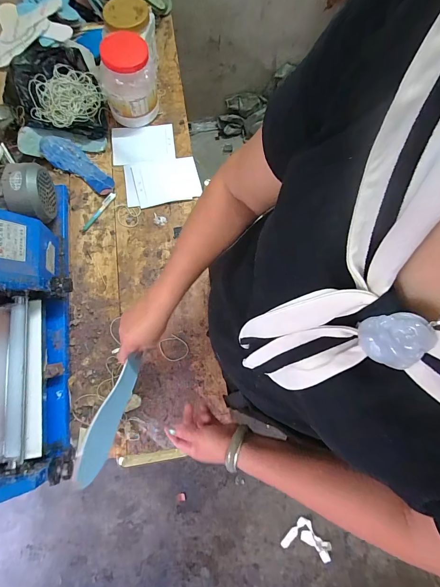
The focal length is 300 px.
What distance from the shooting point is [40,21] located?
30.60 inches

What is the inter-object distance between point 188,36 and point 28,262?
3.792 feet

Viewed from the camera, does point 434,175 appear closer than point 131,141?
Yes

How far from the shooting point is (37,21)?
77.6 cm

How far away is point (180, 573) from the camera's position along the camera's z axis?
1.194 meters

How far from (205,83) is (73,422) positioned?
153.7 centimetres

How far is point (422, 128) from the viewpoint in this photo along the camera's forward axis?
0.161m

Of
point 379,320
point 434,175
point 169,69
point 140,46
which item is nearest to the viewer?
point 434,175

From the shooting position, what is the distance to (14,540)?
1.129 m

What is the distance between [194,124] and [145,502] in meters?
1.832

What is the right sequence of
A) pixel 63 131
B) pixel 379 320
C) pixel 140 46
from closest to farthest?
pixel 379 320
pixel 140 46
pixel 63 131

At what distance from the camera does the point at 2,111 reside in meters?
0.652

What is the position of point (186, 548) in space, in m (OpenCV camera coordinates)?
(-0.147, 0.983, 1.210)

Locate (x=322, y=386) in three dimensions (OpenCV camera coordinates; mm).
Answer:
(66, 61, 215)

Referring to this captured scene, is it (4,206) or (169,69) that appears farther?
(169,69)

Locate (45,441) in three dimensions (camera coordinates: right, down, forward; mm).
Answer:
(-360, 298, 580)

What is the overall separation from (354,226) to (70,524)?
59.97 inches

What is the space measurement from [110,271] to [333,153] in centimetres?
63.3

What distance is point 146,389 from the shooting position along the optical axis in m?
0.671

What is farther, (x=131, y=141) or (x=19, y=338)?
(x=131, y=141)

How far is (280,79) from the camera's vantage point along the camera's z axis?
1.403m

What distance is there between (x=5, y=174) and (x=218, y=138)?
1.341 m

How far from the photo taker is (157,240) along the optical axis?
75.1 centimetres
